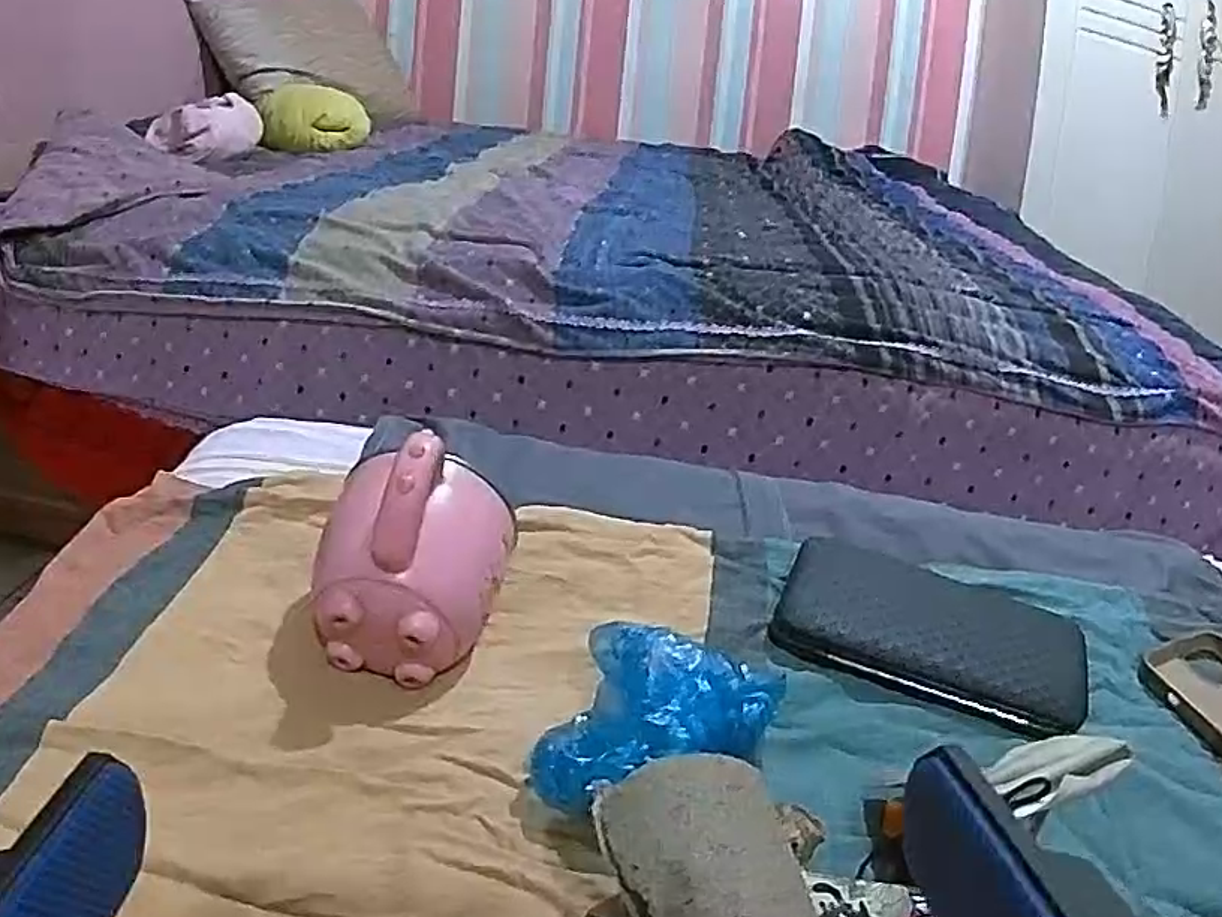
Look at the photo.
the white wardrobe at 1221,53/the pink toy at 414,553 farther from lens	the white wardrobe
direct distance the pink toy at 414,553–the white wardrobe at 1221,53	2581 mm
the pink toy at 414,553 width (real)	71 mm
